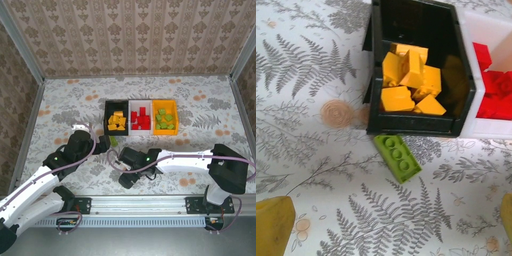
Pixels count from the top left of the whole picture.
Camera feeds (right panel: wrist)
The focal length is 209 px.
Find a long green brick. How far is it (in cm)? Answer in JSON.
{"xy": [397, 158], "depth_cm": 25.3}
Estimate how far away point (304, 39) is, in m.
0.290
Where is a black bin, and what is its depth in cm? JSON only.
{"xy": [413, 127], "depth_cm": 24.5}
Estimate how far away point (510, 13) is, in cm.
48.4
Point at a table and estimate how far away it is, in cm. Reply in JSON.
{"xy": [285, 106], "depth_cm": 24.6}
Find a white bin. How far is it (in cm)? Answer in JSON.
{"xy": [493, 128], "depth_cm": 27.6}
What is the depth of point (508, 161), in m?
0.313
